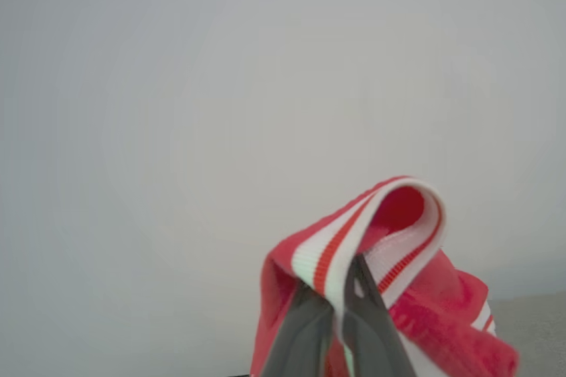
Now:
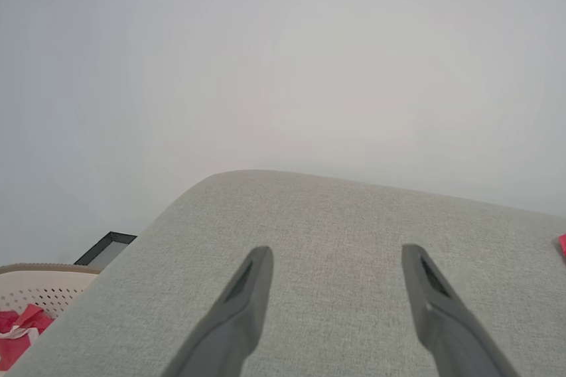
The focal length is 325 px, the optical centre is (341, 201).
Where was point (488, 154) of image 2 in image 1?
[534, 247]
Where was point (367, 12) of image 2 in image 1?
[386, 176]
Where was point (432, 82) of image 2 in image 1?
[461, 208]
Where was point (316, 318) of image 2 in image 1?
out of view
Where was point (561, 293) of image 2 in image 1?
out of view
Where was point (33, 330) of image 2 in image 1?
out of view
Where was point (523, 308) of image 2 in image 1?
out of view
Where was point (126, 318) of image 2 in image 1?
out of view
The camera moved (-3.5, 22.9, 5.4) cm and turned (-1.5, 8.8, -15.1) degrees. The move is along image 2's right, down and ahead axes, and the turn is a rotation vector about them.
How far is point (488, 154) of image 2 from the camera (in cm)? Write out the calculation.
Match in image 1: (534, 247)
Lens distortion: small
Corrected for the turn = (534, 247) rotated by (1.5, -8.8, 15.1) degrees = (456, 274)
Shift in y = 274 − 154 = 120 px
Pixels from centre = 274 − 201 = 73 px
Depth = (focal length × move down − pixels from centre × move ahead) / shift = (325 × 22.9 − 73 × 5.4) / 120 = (7442.5 − 394.2) / 120 = 7048.3 / 120 = 58.7 cm
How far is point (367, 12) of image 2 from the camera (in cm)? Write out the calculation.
Match in image 1: (386, 176)
Lens distortion: small
Corrected for the turn = (386, 176) rotated by (1.5, -8.8, 15.1) degrees = (342, 174)
Shift in y = 174 − 12 = 162 px
Pixels from centre = 174 − 201 = -27 px
Depth = (focal length × move down − pixels from centre × move ahead) / shift = (325 × 22.9 − (-27) × 5.4) / 162 = (7442.5 − (-145.8)) / 162 = 7588.3 / 162 = 46.8 cm
